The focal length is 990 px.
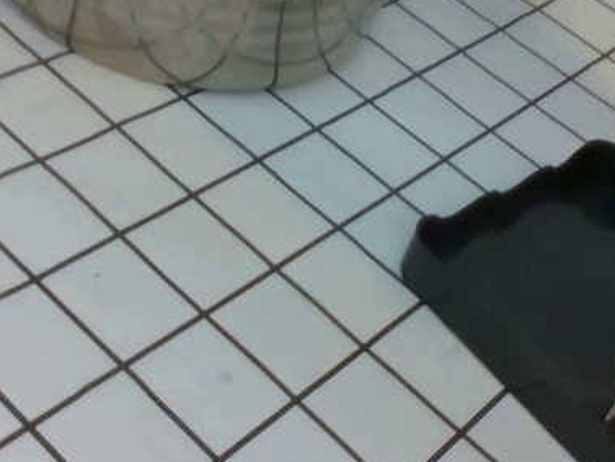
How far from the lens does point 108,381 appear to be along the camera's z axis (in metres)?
0.338

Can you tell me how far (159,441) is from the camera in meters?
0.327

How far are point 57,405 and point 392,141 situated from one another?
216 mm

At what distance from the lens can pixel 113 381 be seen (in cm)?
33.8

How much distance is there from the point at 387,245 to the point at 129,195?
11.0cm

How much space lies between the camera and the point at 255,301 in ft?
1.249

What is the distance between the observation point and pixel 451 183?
18.18 inches

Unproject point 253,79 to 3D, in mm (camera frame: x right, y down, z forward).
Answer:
(-25, -69, 459)

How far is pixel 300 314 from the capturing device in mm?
383

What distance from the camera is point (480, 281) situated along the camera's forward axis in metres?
0.418

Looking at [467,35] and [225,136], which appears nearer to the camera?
[225,136]

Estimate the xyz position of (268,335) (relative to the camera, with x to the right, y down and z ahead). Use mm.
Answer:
(-15, 39, 371)

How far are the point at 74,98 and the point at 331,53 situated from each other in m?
0.128

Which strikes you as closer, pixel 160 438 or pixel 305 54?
pixel 160 438

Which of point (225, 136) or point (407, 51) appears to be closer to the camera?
point (225, 136)

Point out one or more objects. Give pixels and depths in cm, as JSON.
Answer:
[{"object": "rack", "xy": [530, 268], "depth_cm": 43.4}]

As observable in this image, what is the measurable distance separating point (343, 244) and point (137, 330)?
10.2 centimetres

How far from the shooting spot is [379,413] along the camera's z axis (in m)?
0.360
